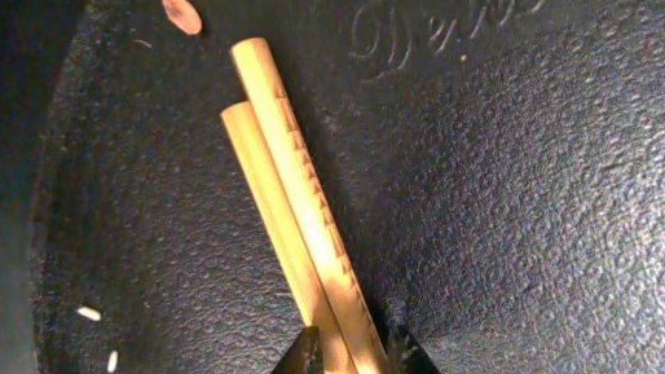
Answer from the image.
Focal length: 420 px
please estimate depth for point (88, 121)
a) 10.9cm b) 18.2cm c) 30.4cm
a)
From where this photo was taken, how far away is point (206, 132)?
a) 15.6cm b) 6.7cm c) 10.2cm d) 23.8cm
c)
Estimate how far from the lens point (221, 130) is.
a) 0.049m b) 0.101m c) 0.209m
b)
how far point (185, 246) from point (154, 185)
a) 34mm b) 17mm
b)
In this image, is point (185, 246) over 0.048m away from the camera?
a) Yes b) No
a)
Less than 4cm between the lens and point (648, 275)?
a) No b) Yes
a)
